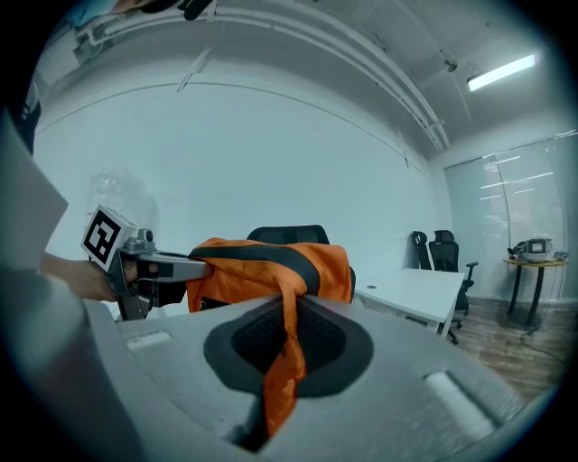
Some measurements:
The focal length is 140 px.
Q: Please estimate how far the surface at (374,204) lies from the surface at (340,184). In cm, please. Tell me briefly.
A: The surface at (340,184) lies at a distance from the surface at (374,204) of about 40 centimeters.
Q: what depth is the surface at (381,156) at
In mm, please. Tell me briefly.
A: The estimated depth of the surface at (381,156) from the camera is 1209 millimeters.
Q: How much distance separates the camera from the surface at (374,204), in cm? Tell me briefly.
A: The surface at (374,204) lies at roughly 107 centimeters from the camera.
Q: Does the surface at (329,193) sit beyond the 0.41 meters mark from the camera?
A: Yes
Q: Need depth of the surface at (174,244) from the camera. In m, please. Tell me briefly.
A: The surface at (174,244) appears at a camera distance of 0.54 meters.
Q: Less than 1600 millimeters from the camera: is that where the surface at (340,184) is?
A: Yes
